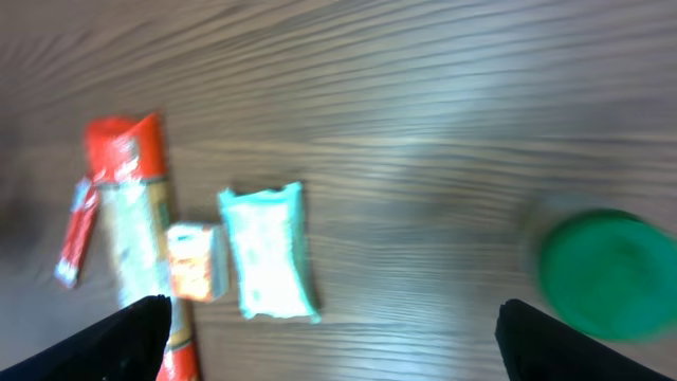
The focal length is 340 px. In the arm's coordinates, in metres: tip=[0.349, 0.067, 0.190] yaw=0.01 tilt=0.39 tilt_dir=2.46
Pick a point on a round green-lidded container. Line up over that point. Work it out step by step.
Round green-lidded container: at (605, 265)
Going straight down, the gripper lands at: (410, 189)
Gap right in the image ≈ 0.107 m
Gap up in the image ≈ -0.016 m
Image right, in the arm's axes = (cos(yaw), sin(yaw)) = (cos(0.01), sin(0.01)) = (1.000, 0.010)
Image up, in the arm's axes = (-sin(yaw), cos(yaw)) = (-0.010, 1.000)
Move = gap right * image right + gap up * image up = 0.107 * (1.000, 0.010) + (-0.016) * (-0.010, 1.000) = (0.107, -0.015) m
Goal = tip + move = (0.349, 0.067) + (0.107, -0.015) = (0.456, 0.052) m
Length of the move = sqrt(0.107^2 + (-0.015)^2) = 0.108 m
Lined up before moving (within 0.02 m)? 0.108 >= 0.02, so no
